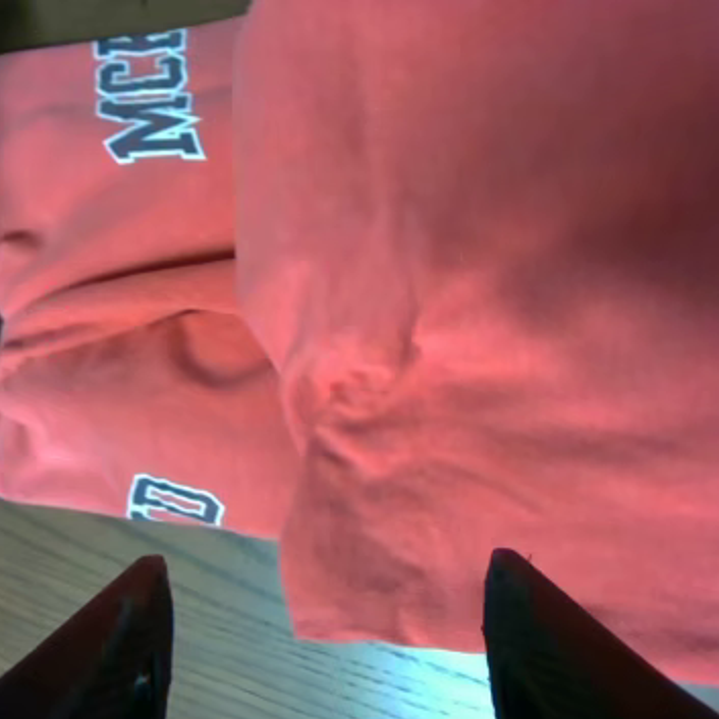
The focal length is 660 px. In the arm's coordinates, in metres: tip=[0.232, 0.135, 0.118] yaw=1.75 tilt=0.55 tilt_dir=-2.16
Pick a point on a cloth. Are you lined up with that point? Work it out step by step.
Cloth: at (571, 190)
Spot straight below the gripper: (472, 468)
Error right in the picture ≈ 0.025 m
Error up in the picture ≈ 0.076 m
Picture right, in the arm's axes = (cos(yaw), sin(yaw)) = (cos(1.75), sin(1.75)) = (-0.178, 0.984)
Picture up, in the arm's axes = (-sin(yaw), cos(yaw)) = (-0.984, -0.178)
Move = error right × picture right + error up × picture up = 0.025 × (-0.178, 0.984) + 0.076 × (-0.984, -0.178) = (-0.079, 0.011) m
Target = tip + move = (0.232, 0.135) + (-0.079, 0.011) = (0.153, 0.146) m
Distance to move = √((-0.079)² + 0.011²) = 0.080 m
Lined up (within 0.02 m)? 0.080 ≥ 0.02, so no
